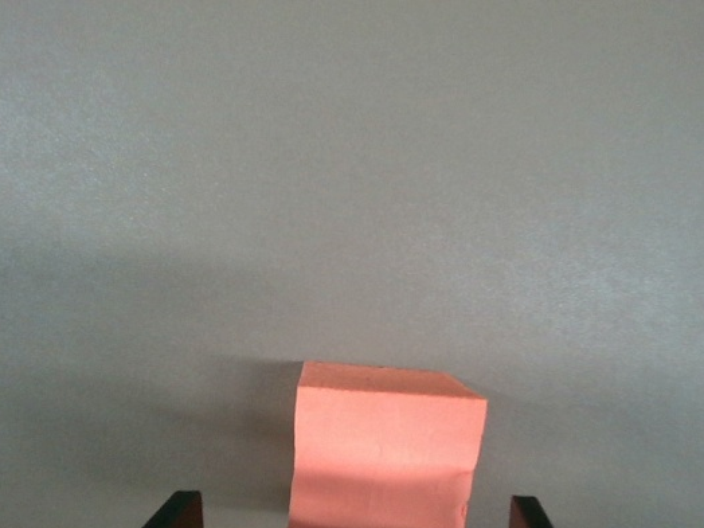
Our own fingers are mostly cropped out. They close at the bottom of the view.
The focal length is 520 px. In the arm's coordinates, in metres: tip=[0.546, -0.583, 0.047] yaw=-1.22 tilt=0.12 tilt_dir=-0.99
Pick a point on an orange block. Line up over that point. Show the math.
Orange block: at (384, 474)
Spot straight below the gripper: (357, 525)
Error right in the image ≈ 0.008 m
Error up in the image ≈ 0.017 m
Image right, in the arm's axes = (cos(yaw), sin(yaw)) = (cos(-1.22), sin(-1.22)) = (0.344, -0.939)
Image up, in the arm's axes = (-sin(yaw), cos(yaw)) = (0.939, 0.344)
Move = error right · image right + error up · image up = 0.008 · (0.344, -0.939) + 0.017 · (0.939, 0.344) = (0.019, -0.002) m
New position = tip + move = (0.546, -0.583) + (0.019, -0.002) = (0.565, -0.585) m
Length of the move = √(0.019² + (-0.002)²) = 0.019 m
Lined up to begin with (within 0.02 m)? 0.019 < 0.02, so yes
